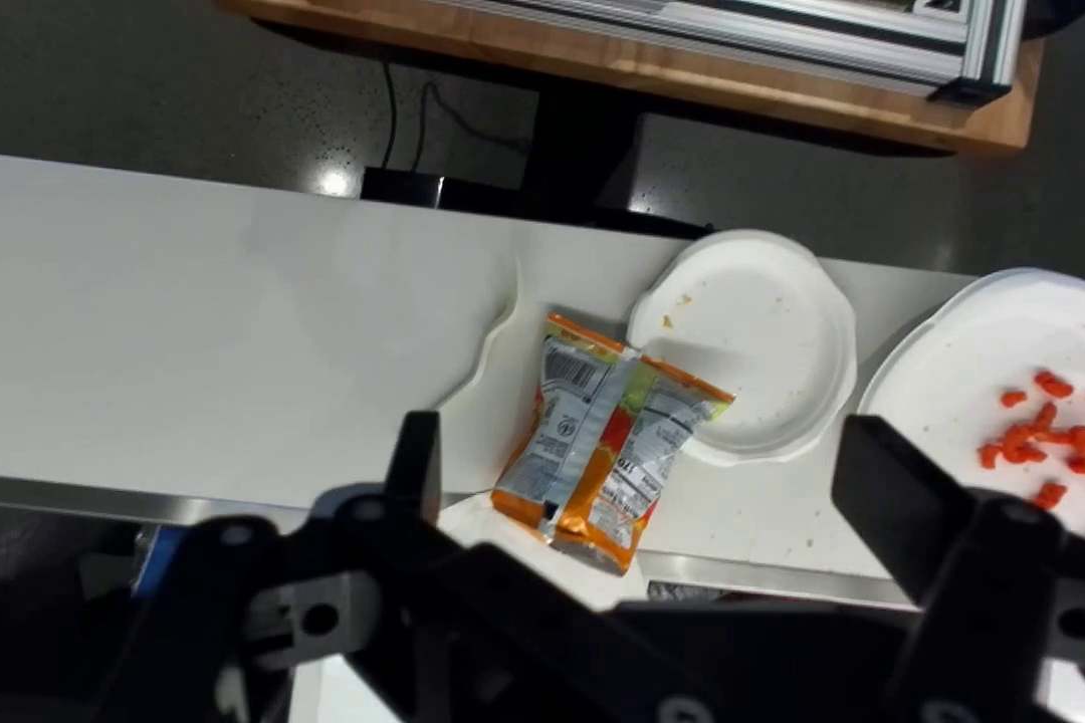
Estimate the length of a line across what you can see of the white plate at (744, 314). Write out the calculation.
True size ≈ 14.9 cm
Edge pixels: (697, 242), (805, 451)
Size in the image = √((805 − 697)² + (451 − 242)²) = 235 px
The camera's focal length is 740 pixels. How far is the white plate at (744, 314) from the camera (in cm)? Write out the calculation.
Depth = focal length × true size ÷ size in the image = 740 × 14.9 ÷ 235 = 46.9 cm
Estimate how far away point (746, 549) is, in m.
0.48
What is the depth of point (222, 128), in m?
1.32
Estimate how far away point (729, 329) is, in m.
0.48
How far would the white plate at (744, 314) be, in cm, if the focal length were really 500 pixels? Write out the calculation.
Depth = focal length × true size ÷ size in the image = 500 × 14.9 ÷ 235 = 31.7 cm
